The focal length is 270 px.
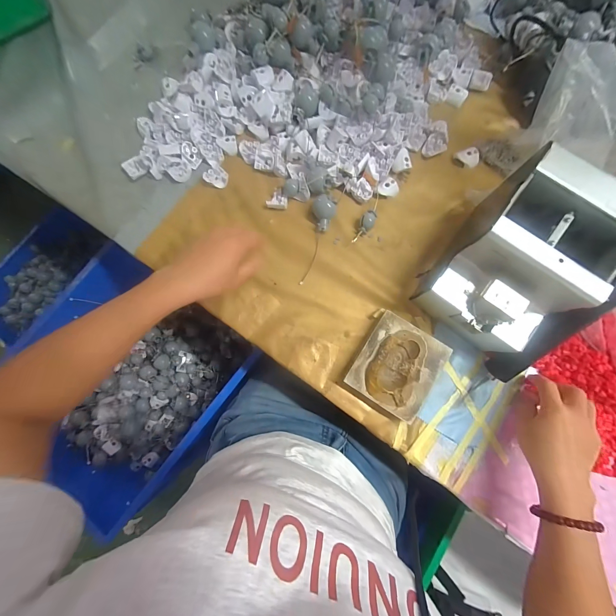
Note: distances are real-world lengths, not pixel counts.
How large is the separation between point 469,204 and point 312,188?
0.812 feet

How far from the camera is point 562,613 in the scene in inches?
10.31

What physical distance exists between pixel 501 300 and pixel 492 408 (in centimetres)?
17.0

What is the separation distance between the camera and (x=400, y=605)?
0.195m

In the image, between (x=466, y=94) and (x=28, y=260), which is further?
(x=28, y=260)

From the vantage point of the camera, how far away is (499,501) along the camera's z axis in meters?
0.367

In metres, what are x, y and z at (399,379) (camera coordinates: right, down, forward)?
(0.124, 0.096, 0.370)

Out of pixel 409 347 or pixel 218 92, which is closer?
pixel 409 347

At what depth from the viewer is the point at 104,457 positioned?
62.5cm

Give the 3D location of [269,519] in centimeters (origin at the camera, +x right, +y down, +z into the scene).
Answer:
(-2.9, 15.9, 20.6)

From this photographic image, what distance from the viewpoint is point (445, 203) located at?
0.431 meters

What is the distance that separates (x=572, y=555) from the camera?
0.269m

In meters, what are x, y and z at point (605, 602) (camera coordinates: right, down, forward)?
(0.284, 0.281, 0.262)

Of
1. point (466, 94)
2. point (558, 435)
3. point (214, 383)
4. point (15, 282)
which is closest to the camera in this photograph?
point (558, 435)

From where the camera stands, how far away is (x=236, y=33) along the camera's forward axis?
1.505 feet

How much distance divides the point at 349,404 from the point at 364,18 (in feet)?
1.998

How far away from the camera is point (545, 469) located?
304 millimetres

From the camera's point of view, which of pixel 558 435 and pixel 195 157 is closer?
pixel 558 435

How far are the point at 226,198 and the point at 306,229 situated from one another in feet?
0.458

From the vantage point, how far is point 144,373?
0.643 meters

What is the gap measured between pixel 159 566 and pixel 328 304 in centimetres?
31.2

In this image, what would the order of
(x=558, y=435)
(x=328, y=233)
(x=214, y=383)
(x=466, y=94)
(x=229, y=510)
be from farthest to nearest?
(x=214, y=383), (x=466, y=94), (x=328, y=233), (x=558, y=435), (x=229, y=510)

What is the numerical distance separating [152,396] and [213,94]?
62.7 centimetres
